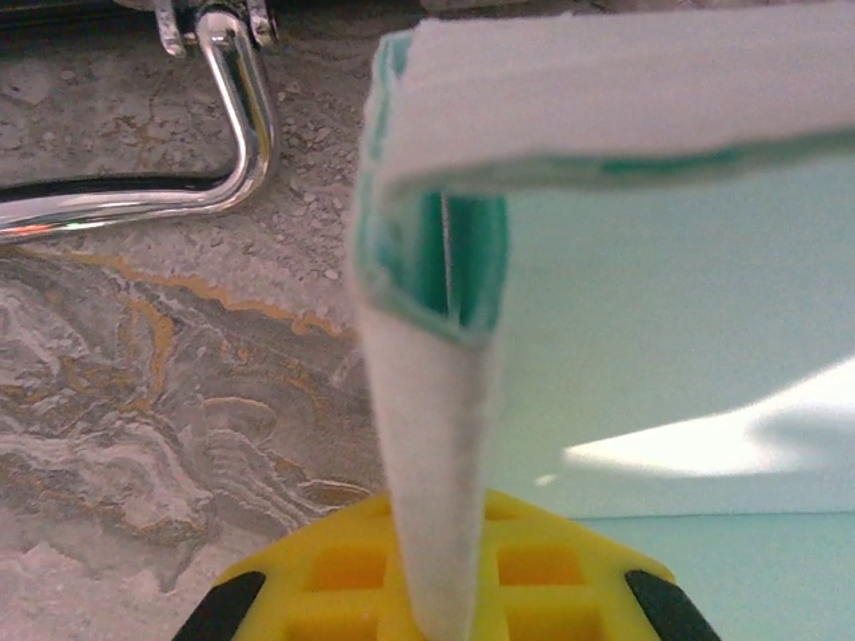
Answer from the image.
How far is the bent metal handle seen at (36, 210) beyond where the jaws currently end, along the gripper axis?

Approx. 3.5 cm

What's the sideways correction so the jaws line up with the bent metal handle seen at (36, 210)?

Left: 8.2 cm

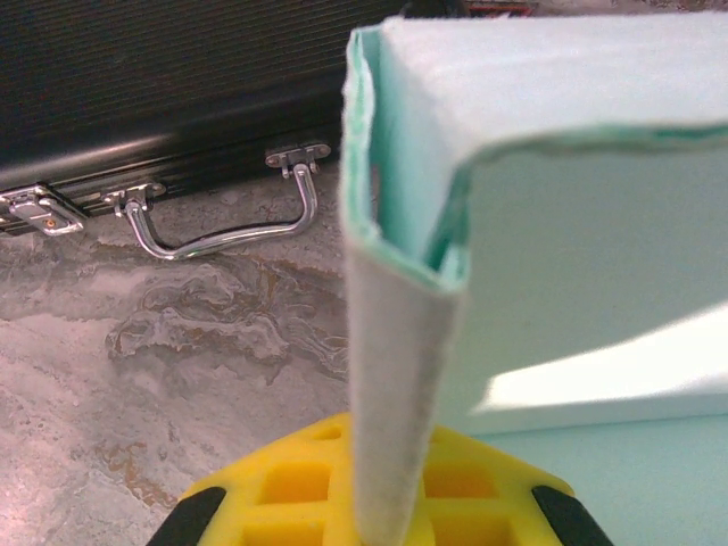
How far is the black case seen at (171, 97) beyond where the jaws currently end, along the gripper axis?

Approx. 16.8 cm

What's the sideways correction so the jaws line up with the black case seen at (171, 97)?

Left: 10.2 cm

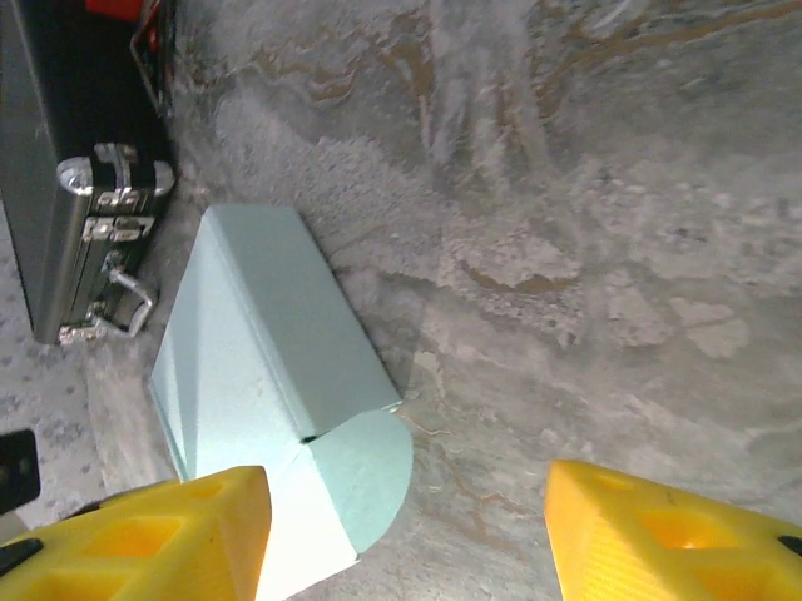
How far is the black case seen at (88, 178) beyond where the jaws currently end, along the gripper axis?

Approx. 21.6 cm

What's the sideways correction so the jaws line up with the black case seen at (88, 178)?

Left: 18.3 cm

